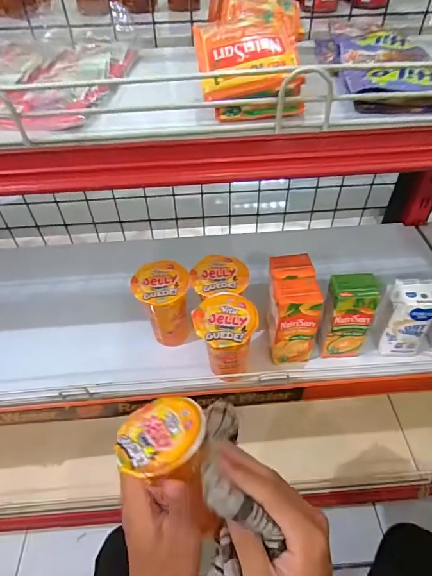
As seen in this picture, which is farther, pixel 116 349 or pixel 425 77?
pixel 116 349

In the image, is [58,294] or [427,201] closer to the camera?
[58,294]

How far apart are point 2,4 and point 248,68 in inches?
21.15

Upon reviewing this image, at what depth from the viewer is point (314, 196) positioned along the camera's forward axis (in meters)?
0.666

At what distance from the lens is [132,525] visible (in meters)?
0.284

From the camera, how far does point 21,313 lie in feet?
1.811

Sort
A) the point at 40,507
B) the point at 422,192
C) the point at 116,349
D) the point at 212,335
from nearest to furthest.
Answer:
the point at 212,335
the point at 116,349
the point at 422,192
the point at 40,507

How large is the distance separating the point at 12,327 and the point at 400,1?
0.785 meters

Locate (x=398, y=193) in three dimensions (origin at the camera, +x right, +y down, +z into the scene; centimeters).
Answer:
(32.7, -16.9, 66.7)

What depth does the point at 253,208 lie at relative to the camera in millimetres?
673

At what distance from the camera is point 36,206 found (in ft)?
2.138

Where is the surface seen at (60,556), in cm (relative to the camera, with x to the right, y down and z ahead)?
(-40.0, 69.0, 95.9)

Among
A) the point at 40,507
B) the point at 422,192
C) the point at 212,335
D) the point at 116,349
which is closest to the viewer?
the point at 212,335

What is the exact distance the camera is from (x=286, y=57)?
289 mm

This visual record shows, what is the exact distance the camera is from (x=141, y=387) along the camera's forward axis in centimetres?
45.1

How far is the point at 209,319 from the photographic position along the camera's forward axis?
16.14 inches

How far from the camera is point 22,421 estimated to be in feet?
1.529

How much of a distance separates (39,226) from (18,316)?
200 millimetres

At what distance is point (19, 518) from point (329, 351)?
67.1cm

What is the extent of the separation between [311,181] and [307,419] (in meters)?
0.497

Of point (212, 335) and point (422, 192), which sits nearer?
point (212, 335)

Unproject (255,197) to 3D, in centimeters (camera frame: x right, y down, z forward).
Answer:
(7.0, -16.0, 65.8)

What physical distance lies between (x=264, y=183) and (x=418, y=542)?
655 millimetres
